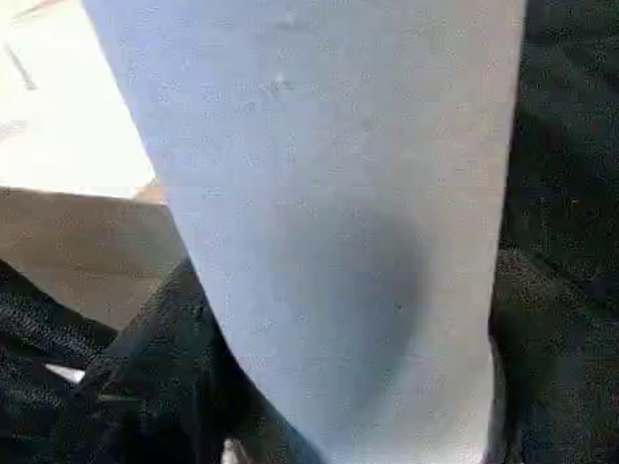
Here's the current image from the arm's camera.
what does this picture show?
a blurry close-up of a smooth pale blue-grey shape that narrows toward the bottom, with dark, fabric-like material on both sides and a bright area at the upper left.
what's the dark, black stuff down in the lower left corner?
looks like dark fabric, maybe clothing
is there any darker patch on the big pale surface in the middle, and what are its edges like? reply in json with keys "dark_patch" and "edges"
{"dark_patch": true, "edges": "soft and blurry"}
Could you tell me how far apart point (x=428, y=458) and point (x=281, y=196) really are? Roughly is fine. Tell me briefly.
Somewhere around 2 inches.
